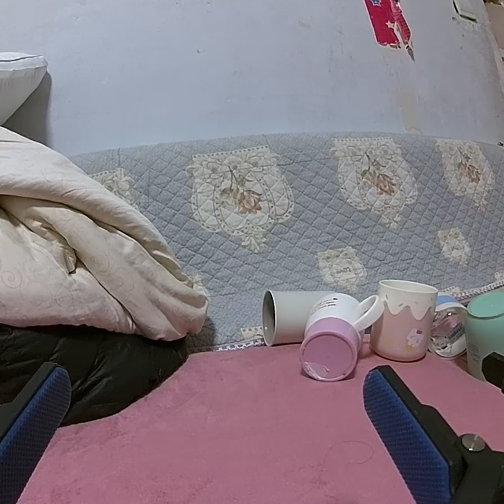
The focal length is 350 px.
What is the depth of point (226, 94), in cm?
70.3
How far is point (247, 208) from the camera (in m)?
0.64
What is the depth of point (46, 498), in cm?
18.2
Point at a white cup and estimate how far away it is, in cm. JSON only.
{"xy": [286, 310], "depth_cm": 45.4}
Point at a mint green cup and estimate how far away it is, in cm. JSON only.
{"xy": [493, 322], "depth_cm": 29.7}
